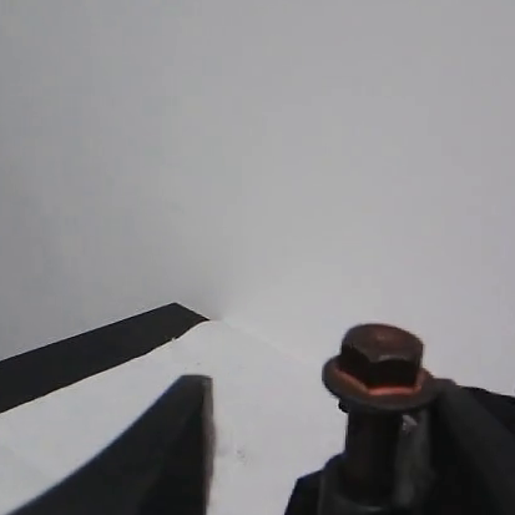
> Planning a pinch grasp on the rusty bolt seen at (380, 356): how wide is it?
14 millimeters
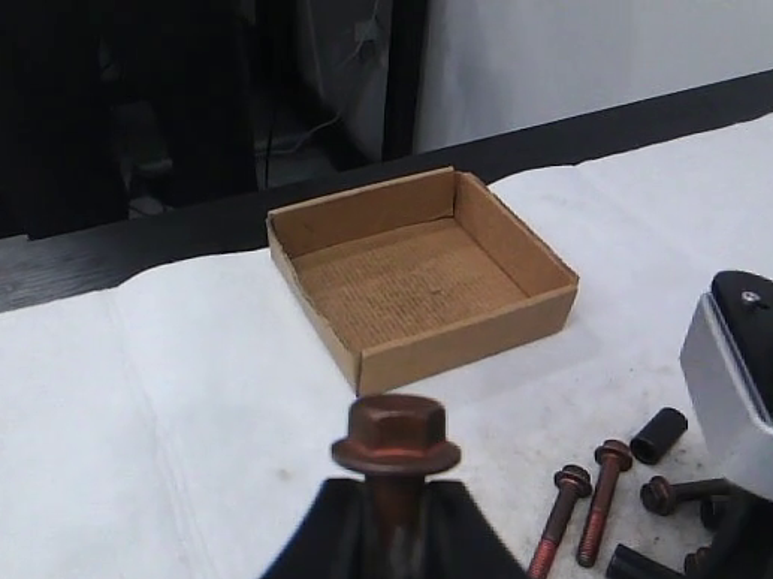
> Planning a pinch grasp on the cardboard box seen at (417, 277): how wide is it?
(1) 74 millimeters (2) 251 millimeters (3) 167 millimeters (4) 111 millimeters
(3) 167 millimeters
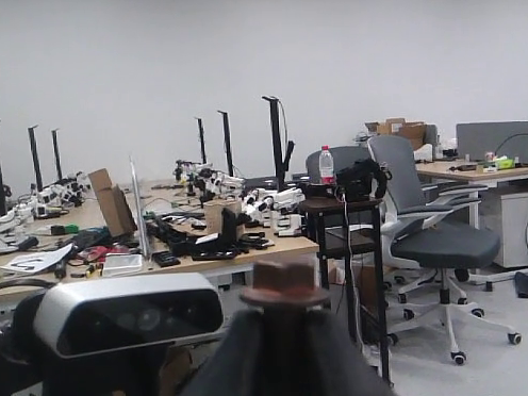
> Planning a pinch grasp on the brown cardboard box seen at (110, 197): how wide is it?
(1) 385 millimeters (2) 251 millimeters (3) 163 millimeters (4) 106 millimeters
(4) 106 millimeters
